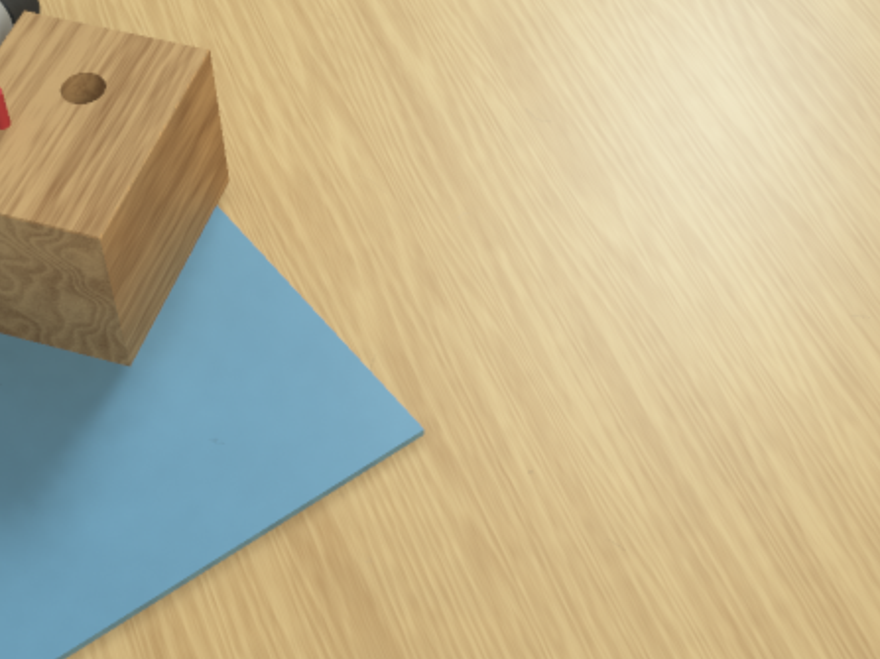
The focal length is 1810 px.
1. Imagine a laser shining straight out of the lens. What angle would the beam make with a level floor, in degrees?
52
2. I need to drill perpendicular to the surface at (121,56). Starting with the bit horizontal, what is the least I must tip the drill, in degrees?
90
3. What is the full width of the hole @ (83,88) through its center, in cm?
1.4
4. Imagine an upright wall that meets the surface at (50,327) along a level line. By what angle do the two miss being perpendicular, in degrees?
90
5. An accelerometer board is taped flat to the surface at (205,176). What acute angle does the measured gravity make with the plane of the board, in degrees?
0
